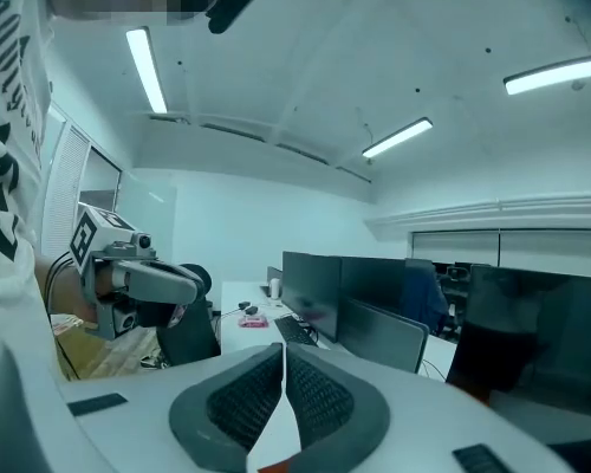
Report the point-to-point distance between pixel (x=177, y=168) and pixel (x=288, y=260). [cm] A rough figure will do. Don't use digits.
Two hundred eighty centimetres
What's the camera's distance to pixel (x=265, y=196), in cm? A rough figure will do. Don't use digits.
Three hundred twenty-one centimetres
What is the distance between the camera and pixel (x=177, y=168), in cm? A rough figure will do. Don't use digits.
Two hundred sixty-five centimetres
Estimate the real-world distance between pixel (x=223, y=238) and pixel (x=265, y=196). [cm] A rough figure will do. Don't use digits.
One hundred five centimetres
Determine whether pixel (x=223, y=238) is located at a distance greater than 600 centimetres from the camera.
No
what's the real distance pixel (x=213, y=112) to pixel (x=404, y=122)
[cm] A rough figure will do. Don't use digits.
Three hundred twenty-eight centimetres
